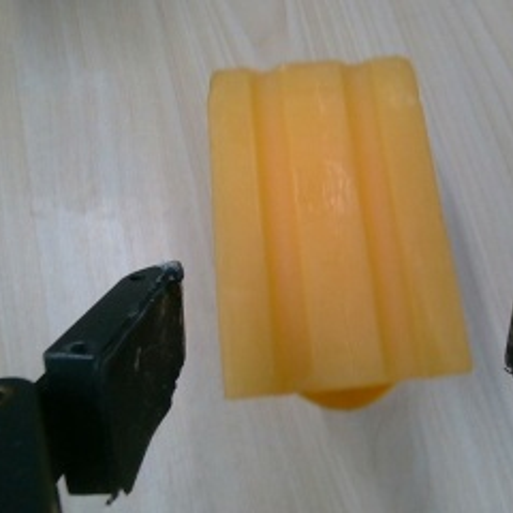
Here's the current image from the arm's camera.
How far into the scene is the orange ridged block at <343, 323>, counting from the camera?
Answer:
13.3 cm
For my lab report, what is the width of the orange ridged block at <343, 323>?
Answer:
6.9 cm
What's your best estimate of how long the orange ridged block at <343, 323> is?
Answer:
11.8 cm
